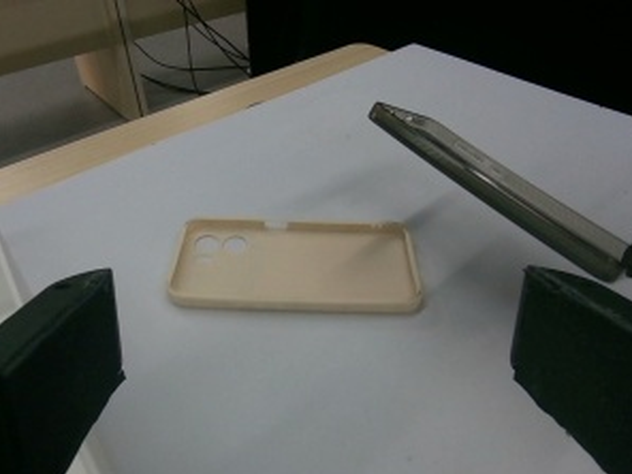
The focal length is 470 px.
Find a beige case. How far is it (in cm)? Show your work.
Location: (293, 267)
Edges: (174, 263), (418, 269)
Size in the image = √((418 - 174)² + (269 - 263)²) = 244 px
True size ≈ 17.1 cm
Depth = focal length × true size / size in the image = 470 × 17.1 / 244 = 32.9 cm
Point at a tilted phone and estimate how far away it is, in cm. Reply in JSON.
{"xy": [494, 193], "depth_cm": 23.9}
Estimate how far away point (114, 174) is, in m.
0.419
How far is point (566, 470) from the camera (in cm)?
22.6
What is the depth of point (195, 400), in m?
0.255
